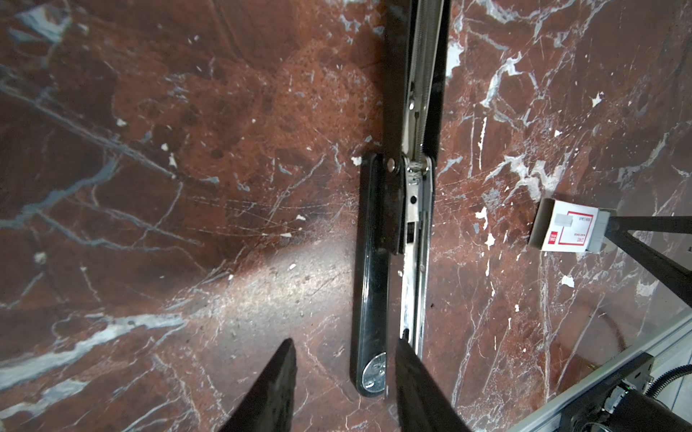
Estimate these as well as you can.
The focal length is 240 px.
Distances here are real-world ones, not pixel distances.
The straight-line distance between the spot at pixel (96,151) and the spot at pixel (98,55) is 32 mm.
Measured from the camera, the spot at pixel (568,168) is 205 mm away.
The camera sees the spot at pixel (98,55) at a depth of 88 mm.
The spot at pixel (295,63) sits 112 mm from the camera.
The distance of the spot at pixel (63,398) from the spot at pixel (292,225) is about 122 mm.
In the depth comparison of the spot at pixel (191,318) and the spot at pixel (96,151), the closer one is the spot at pixel (96,151).
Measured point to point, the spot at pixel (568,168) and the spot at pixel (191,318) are 291 mm apart.
